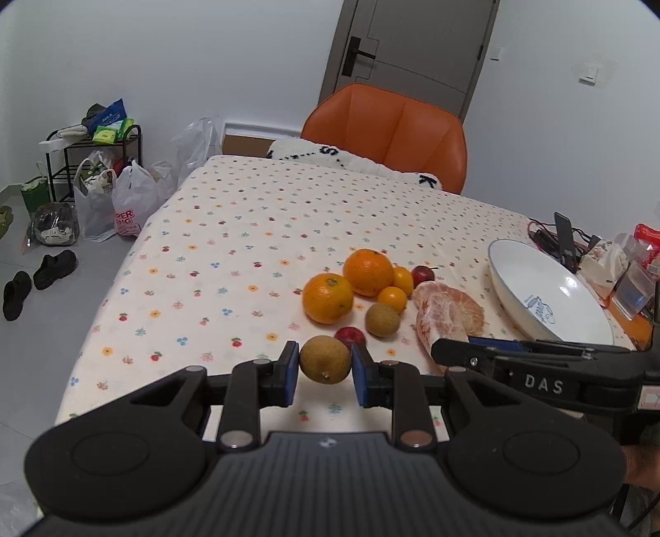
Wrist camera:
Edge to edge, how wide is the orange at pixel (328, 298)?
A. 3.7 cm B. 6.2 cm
A. 3.7 cm

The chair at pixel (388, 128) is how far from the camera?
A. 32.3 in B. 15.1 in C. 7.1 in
A. 32.3 in

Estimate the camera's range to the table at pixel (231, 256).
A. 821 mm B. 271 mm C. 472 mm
B. 271 mm

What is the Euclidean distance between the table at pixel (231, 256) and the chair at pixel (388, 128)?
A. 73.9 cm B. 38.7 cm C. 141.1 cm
A. 73.9 cm

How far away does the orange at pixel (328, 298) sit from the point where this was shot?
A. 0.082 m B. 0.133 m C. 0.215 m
C. 0.215 m

